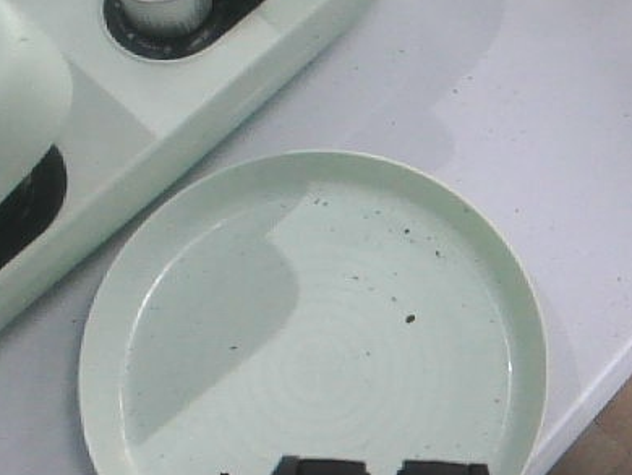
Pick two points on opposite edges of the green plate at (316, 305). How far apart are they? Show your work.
True span ≈ 18.3 cm
Edge pixels: (79, 390), (533, 298)
Span in pixels = sqrt((533 - 79)^2 + (390 - 298)^2) = 463 px
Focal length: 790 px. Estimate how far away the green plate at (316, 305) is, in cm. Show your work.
Depth = focal length * true span / span in pixels = 790 * 18.3 / 463 = 31.2 cm
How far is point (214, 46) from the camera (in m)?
0.31
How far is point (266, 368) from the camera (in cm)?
32.8
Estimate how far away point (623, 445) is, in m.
1.13
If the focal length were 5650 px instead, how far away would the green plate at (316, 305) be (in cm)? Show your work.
Depth = focal length * true span / span in pixels = 5650 * 18.3 / 463 = 223.3 cm
